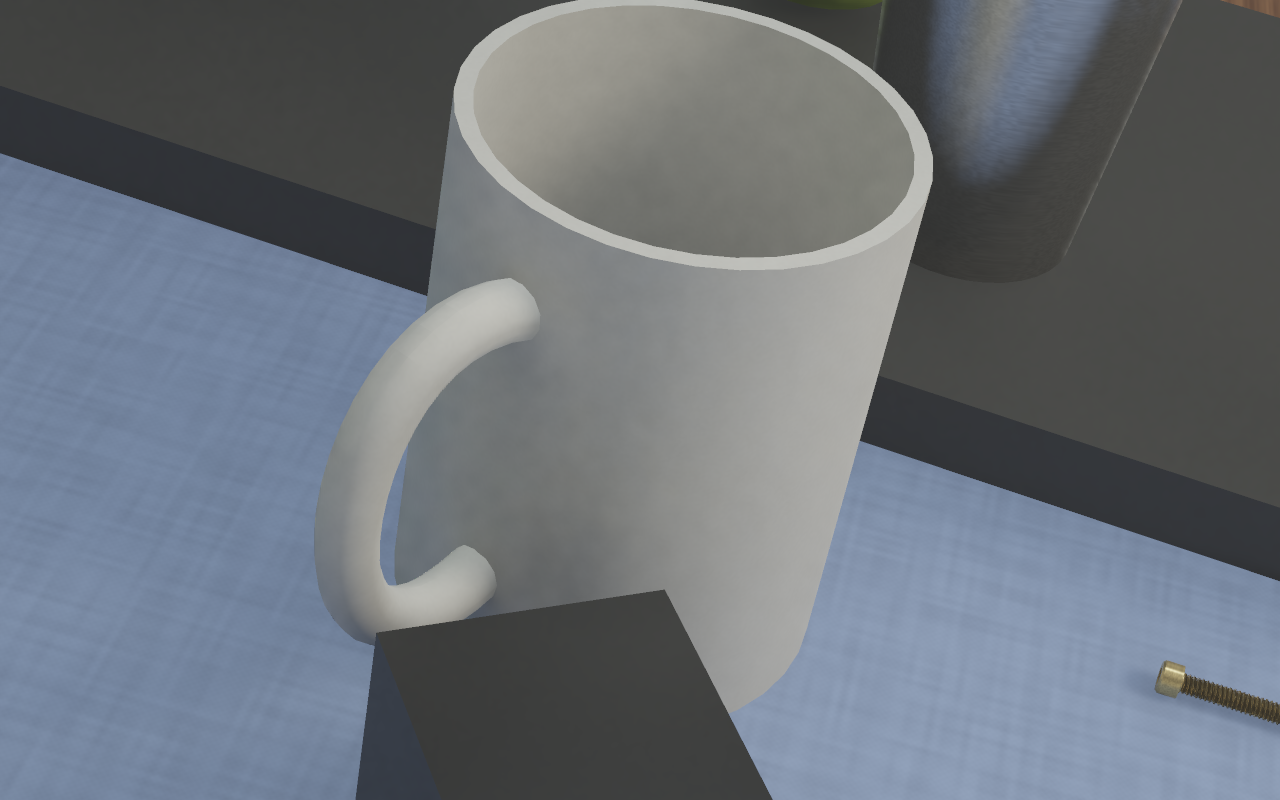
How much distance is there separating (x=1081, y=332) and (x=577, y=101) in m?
0.134

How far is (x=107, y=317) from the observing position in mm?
481

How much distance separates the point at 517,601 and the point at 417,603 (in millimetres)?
19

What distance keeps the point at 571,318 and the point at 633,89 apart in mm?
69

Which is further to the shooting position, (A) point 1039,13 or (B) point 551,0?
(B) point 551,0

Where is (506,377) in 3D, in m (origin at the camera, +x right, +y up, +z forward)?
(-0.021, 0.003, 0.380)

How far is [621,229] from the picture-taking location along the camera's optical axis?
0.440m

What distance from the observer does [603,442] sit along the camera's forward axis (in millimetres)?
378

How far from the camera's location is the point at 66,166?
51.3 centimetres

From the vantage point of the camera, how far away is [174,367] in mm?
473

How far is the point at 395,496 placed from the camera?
454mm

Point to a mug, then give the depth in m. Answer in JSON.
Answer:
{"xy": [631, 346], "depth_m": 0.366}

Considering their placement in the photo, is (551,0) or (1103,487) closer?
(1103,487)

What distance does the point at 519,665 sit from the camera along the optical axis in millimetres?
357

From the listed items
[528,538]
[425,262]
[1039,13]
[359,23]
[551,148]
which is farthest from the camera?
[359,23]

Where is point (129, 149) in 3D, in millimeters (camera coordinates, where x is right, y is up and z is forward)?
(-105, 51, 505)

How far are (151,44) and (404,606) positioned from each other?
7.45 inches

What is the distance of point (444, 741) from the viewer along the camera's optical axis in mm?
343
